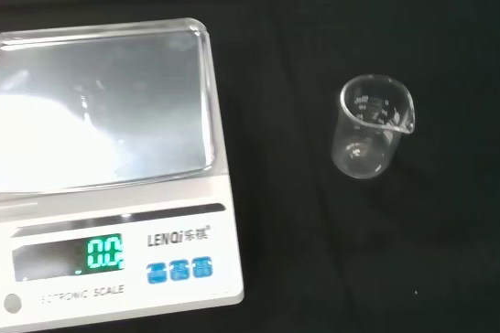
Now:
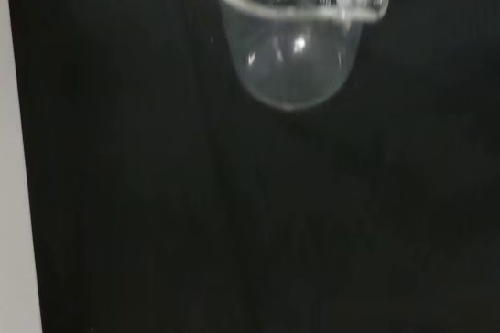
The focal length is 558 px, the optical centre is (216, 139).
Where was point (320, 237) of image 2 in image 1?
[373, 237]
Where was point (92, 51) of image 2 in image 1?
[257, 140]
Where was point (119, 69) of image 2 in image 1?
[271, 150]
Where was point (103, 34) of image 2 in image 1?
[262, 132]
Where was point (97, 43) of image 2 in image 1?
[259, 136]
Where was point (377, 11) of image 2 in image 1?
[409, 130]
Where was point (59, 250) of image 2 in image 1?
[243, 229]
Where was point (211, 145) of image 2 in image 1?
[318, 190]
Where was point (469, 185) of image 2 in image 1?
[444, 221]
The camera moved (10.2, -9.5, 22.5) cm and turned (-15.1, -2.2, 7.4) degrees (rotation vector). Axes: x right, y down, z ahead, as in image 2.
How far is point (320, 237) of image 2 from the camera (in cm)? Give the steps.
In image 1: (373, 237)
Lens distortion: small
Without the rotation = (373, 237) rotated by (15.1, 2.2, -7.4) degrees = (397, 67)
Parallax in y = 67 - 237 = -170 px
Pixels from centre = 67 - 139 = -72 px
Depth = (focal length * move down - pixels from centre * move ahead) / parallax = (558 * (-9.5) - (-72) * 22.5) / (-170) = (-5301 - (-1620)) / (-170) = -3681 / (-170) = 21.7 cm
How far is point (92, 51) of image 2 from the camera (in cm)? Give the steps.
In image 1: (257, 140)
Lens distortion: small
Without the rotation = (257, 140) rotated by (15.1, 2.2, -7.4) degrees = (271, -17)
Parallax in x = 271 - 92 = 179 px
Pixels from centre = 271 - 216 = 55 px
Depth = (focal length * move right - pixels from centre * move ahead) / parallax = (558 * 10.2 - 55 * 22.5) / 179 = (5691.6 - 1237.5) / 179 = 4454.1 / 179 = 24.9 cm
